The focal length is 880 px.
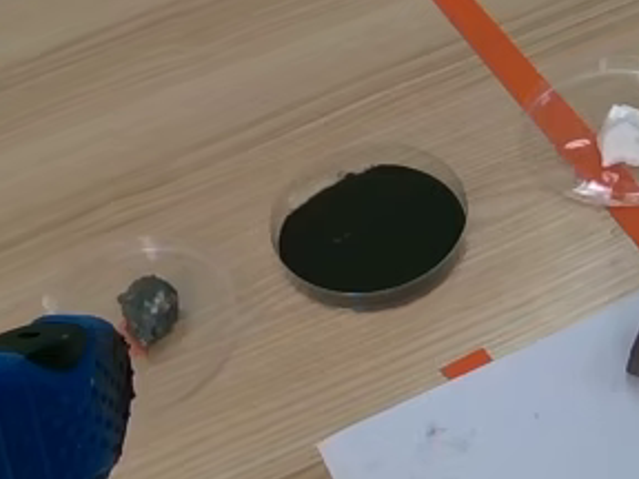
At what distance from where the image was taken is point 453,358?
0.347 meters

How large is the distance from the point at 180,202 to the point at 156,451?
13.5cm

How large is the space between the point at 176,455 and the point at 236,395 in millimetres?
34

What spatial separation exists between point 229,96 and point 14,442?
0.402m

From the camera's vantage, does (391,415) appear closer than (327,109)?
Yes

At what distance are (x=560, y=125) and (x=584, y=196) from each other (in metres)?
0.047

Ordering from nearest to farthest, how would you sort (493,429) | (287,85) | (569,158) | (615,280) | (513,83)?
(493,429)
(615,280)
(569,158)
(513,83)
(287,85)

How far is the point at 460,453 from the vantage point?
0.319 meters

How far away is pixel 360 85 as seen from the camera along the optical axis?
46.8cm

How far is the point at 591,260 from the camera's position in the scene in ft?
1.202

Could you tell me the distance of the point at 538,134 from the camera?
421mm

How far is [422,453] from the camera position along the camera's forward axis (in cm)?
32.2

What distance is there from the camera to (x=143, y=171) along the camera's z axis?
45.6cm

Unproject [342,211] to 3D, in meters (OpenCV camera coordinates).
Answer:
(0.011, -0.012, 0.409)

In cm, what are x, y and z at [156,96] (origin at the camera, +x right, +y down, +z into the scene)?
(-8.6, -7.5, 49.2)

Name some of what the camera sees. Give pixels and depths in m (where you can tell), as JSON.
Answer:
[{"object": "grey stone", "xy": [151, 307], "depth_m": 0.373}, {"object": "clear round dish", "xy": [203, 344]}]

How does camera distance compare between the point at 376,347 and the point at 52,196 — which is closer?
the point at 376,347

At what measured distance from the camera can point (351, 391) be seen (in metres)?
0.346
